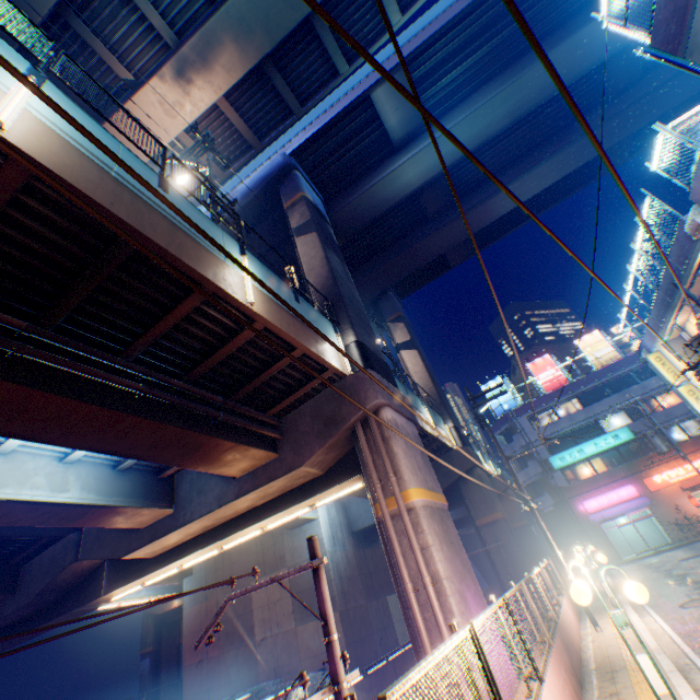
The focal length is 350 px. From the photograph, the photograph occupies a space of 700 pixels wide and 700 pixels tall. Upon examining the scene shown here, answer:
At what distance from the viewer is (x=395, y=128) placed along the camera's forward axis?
22.1 metres

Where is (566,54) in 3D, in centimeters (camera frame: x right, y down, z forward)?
(1244, -1704, 2016)

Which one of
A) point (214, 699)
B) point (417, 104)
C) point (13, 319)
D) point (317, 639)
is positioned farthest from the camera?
point (214, 699)

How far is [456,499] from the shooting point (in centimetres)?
2311

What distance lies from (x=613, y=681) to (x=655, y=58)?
16460mm

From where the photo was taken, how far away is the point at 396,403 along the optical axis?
42.7 feet

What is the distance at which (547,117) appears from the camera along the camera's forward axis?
2442 cm

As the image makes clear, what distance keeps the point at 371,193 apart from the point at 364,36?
799 cm

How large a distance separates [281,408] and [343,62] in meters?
17.7

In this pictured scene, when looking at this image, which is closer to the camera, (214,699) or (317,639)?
(317,639)

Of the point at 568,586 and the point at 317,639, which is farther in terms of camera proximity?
the point at 317,639

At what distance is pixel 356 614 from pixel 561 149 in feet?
110

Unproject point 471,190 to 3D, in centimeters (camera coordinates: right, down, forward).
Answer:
(958, -1250, 2750)

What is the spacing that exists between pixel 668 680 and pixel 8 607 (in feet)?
84.6

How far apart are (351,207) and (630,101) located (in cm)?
2017

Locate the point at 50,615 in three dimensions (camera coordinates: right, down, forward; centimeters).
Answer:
(-1492, 1323, 1745)

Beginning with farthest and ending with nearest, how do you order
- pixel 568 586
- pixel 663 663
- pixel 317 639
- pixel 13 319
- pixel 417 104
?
pixel 317 639 > pixel 568 586 > pixel 663 663 > pixel 13 319 > pixel 417 104

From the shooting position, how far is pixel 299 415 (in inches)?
504

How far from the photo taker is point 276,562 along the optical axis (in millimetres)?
22156

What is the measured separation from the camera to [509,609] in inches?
233

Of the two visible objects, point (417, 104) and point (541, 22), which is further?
point (541, 22)

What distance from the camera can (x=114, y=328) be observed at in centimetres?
832

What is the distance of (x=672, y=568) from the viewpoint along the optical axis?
20094 millimetres
